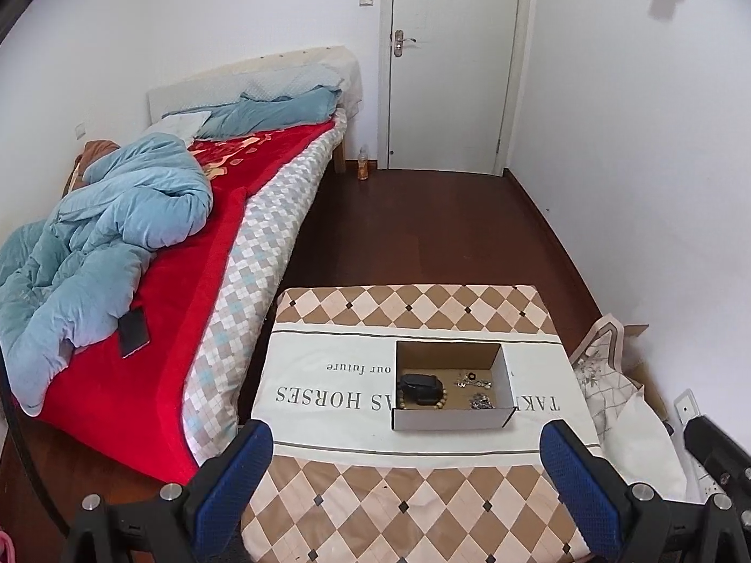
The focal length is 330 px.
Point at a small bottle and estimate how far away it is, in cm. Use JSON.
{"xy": [364, 153], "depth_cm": 208.1}
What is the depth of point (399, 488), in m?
0.426
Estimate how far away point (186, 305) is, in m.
0.567
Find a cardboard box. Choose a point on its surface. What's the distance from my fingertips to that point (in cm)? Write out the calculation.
Where the fingertips would meet: pixel (403, 411), depth ≈ 13.1 cm
Cardboard box: pixel (448, 360), depth ≈ 54.7 cm
Ahead = object depth − fingertip depth = 54.7 − 13.1 = 41.6 cm
Right of the fingertips ≈ 7.4 cm
Down from the fingertips ≈ 2.3 cm
Total distance = √(ahead² + right² + down²) = √(41.6² + 7.4² + 2.3²) = 42.3 cm
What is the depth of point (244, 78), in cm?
148.8
